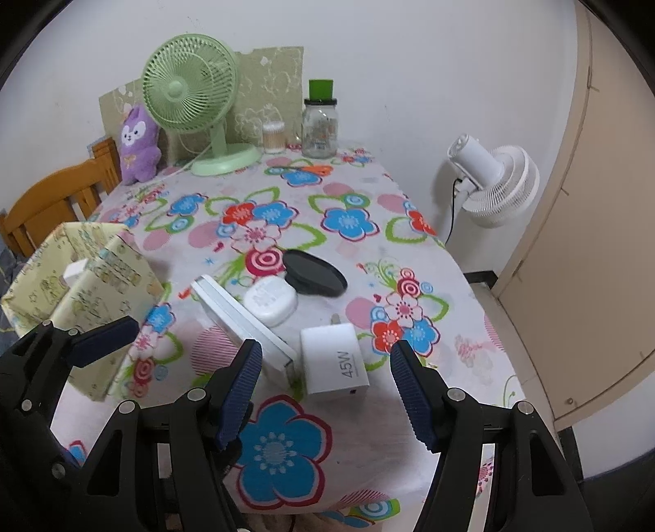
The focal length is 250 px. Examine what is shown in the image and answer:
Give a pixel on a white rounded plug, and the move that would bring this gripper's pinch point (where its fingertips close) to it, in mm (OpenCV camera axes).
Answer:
[270, 301], offset (-52, -17, 99)

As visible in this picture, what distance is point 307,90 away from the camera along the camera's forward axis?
0.518m

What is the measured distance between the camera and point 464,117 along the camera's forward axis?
58.5 cm

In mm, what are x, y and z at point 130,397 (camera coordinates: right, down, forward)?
(-186, 112, 168)

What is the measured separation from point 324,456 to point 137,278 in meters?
0.238

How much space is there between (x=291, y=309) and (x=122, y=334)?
0.154 meters

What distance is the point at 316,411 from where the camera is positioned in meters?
0.181

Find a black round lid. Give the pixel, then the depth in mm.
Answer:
(313, 278), 241 mm

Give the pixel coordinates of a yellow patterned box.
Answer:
(78, 287)

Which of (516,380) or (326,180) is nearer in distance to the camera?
(516,380)

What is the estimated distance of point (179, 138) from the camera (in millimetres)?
534

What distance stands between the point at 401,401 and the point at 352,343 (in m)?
0.066

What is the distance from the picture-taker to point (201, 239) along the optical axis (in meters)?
0.322

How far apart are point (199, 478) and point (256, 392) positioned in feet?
0.509

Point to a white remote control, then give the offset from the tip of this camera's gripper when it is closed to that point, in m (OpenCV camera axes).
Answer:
(242, 323), offset (-0.065, -0.003, 0.056)

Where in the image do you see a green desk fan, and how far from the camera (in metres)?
[193, 102], 0.326 metres

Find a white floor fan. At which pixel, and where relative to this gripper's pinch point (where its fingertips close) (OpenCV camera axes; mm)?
[495,184], offset (475, -303, 420)

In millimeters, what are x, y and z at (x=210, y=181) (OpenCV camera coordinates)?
(-239, -206, 458)

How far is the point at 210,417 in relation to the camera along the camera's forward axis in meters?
0.068

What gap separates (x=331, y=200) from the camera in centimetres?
39.5

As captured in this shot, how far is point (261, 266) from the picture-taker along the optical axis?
0.287 m

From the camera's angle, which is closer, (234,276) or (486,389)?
(486,389)
